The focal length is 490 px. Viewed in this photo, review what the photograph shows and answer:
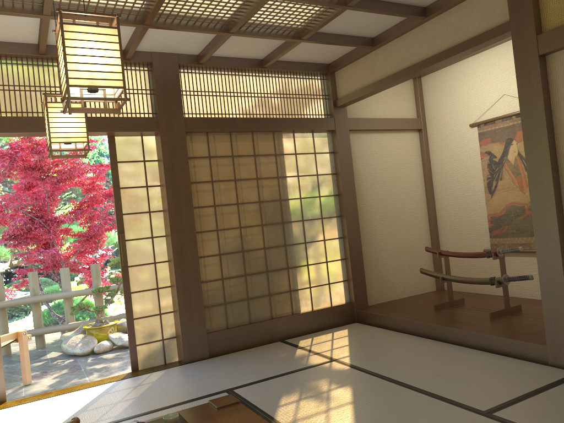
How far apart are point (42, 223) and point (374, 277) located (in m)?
4.61

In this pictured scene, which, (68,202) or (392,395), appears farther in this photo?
(68,202)

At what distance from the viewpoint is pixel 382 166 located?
19.8ft

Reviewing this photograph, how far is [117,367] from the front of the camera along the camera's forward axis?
5.18 metres

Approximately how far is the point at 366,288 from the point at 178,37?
344 cm

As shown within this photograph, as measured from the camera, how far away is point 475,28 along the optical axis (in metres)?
3.96

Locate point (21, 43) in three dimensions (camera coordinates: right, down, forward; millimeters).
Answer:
(-2210, -1424, 4147)

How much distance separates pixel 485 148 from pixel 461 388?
315 cm

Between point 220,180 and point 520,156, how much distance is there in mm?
3175

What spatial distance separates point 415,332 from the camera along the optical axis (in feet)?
15.8

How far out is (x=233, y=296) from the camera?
16.4ft

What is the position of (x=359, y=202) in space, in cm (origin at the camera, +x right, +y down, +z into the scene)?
(93, -10, 583)

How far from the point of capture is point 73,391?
4133mm

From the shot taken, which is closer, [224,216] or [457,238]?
[224,216]

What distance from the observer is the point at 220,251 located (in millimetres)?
4967

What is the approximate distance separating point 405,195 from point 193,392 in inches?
144

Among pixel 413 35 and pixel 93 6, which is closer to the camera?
pixel 93 6

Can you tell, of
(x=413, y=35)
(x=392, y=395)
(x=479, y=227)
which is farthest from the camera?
(x=479, y=227)

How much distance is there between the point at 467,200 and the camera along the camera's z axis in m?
5.85

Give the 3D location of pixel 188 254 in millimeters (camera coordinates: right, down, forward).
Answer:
(-901, 418, 4717)

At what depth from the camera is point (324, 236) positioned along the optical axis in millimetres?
5570

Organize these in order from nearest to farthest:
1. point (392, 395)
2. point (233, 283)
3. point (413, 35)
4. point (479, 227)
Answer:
point (392, 395) < point (413, 35) < point (233, 283) < point (479, 227)

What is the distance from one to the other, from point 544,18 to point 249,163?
294 cm
